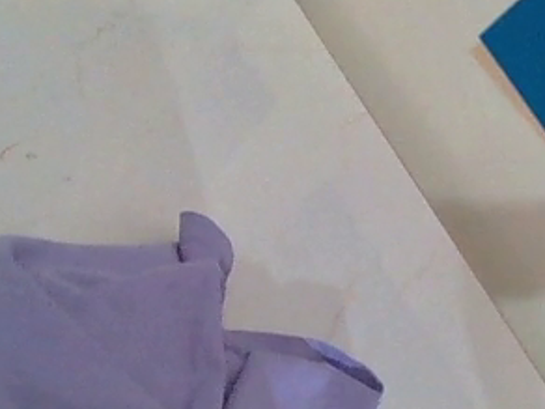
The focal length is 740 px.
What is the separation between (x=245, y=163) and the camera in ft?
1.971

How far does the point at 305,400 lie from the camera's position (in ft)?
1.479

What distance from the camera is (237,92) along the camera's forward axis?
0.654 meters

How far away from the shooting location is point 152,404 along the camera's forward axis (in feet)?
0.980

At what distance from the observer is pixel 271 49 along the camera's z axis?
28.95 inches

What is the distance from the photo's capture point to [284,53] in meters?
0.746

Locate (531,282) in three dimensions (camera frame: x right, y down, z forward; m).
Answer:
(0.271, 0.081, 0.742)

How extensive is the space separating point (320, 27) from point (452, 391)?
457 mm

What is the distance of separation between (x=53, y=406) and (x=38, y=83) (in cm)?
28.8

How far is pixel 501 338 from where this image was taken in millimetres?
686

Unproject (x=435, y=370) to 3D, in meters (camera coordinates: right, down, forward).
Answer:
(0.136, 0.138, 0.591)

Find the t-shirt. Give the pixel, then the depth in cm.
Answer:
(4,387), 28.2 cm

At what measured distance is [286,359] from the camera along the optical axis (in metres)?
0.451

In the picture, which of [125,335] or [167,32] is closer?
[125,335]

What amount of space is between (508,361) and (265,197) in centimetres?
28.8

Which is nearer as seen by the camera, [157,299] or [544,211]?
[157,299]

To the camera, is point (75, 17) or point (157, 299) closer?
point (157, 299)
